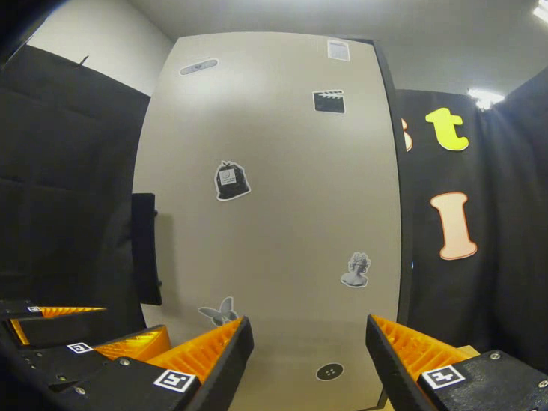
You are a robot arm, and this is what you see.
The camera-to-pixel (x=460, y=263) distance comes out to sixty-one centimetres.
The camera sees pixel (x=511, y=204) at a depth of fifty centimetres.
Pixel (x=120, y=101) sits forty-three centimetres from the camera.
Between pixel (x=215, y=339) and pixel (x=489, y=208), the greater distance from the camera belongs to pixel (x=489, y=208).
